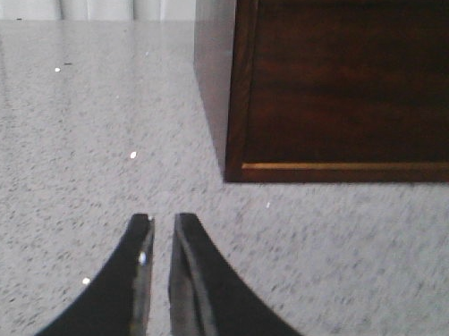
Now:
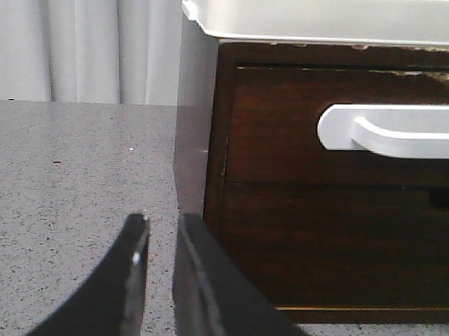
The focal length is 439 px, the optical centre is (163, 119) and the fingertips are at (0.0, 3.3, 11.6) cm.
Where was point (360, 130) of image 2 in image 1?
out of view
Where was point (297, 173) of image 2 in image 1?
out of view
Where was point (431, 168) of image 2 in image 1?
out of view
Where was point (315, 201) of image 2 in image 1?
[366, 25]
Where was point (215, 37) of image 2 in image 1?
out of view
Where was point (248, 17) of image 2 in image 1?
out of view
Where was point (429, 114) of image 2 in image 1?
out of view
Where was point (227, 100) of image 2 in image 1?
out of view
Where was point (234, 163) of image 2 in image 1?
out of view
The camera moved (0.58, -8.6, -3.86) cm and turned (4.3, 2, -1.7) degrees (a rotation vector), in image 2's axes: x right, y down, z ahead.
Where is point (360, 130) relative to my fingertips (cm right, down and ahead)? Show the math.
In image 1: out of view, so can't triangulate
Estimated depth ≈ 26.6 cm
Right of the camera ≈ 11.8 cm
Down from the camera ≈ 0.6 cm
From the fingertips = (right, down, depth) - fingertips = (11.8, 0.6, 26.6) - (0.0, 3.3, 11.6) = (11.8, -2.7, 15.0) cm
Is that point where the fingertips would close? no
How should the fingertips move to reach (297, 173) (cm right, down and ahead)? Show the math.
In image 1: out of view, so can't triangulate
Estimated depth ≈ 28.9 cm
Right of the camera = (x - centre x) × depth / focal length = (297 - 163) × 28.9 / 439 = 8.8 cm
Down from the camera = (y - centre y) × depth / focal length = (173 - 119) × 28.9 / 439 = 3.6 cm
From the fingertips = (right, down, depth) - fingertips = (8.8, 3.6, 28.9) - (0.0, 3.3, 11.6) = (8.8, 0.3, 17.3) cm
Is that point where the fingertips would close? no
